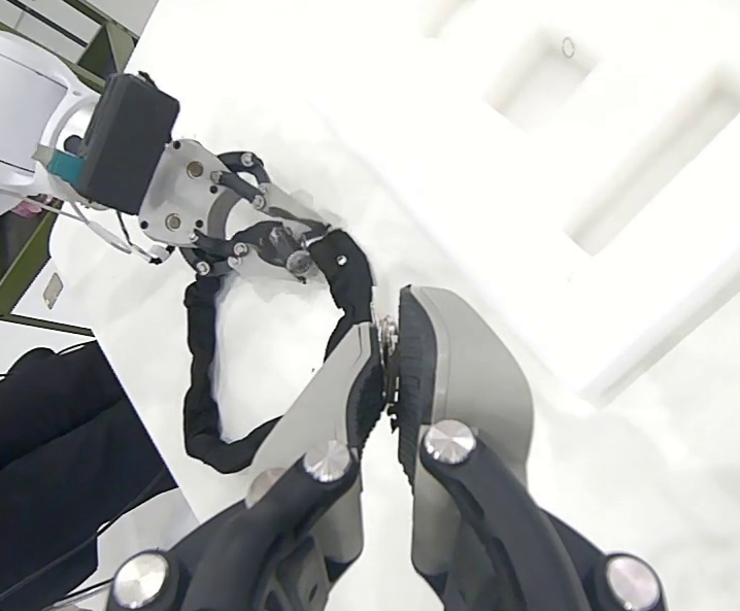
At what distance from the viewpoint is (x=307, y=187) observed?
41.4cm

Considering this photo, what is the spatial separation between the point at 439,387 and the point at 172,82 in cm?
59.4

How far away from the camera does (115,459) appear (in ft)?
2.401

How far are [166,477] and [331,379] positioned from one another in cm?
75.4

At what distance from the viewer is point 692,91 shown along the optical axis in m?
0.220

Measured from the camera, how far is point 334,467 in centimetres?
8.2

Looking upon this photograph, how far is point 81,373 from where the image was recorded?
0.796 metres

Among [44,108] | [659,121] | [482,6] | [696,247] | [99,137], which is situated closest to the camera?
[696,247]

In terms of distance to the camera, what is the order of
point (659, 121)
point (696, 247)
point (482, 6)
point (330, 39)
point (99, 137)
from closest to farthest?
point (696, 247) < point (659, 121) < point (99, 137) < point (482, 6) < point (330, 39)

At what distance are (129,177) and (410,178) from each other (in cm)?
15.5

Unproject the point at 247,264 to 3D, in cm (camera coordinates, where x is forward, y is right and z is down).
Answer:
(38.0, -9.5, -3.0)

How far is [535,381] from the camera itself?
0.901ft

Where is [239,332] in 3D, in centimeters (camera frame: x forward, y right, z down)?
(42.9, -11.5, 2.4)

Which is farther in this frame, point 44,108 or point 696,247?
point 44,108

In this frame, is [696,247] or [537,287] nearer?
[696,247]

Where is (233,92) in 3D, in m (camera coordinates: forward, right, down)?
(0.498, -0.137, -0.208)

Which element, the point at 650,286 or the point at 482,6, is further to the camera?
the point at 482,6

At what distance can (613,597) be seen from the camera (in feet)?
0.205

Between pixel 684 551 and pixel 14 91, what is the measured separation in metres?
0.485

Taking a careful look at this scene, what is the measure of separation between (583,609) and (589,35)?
285mm

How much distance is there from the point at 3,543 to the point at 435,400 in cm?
87.0

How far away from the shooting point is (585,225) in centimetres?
24.3

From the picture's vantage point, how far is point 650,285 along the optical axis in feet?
0.686
